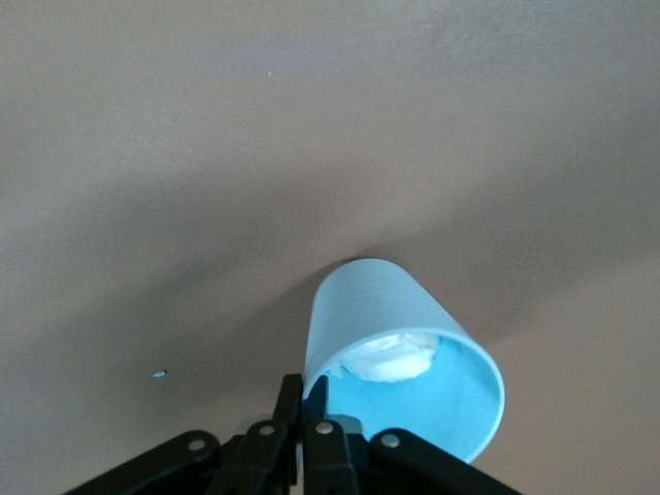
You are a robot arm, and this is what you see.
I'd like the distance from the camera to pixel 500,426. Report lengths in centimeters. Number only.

25.5

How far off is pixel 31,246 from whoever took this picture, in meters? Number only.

0.215

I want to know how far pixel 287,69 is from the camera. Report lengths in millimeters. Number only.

185

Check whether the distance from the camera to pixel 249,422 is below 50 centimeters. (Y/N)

Y

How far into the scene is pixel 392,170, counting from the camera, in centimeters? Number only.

20.0

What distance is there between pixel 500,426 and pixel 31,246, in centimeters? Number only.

29.9

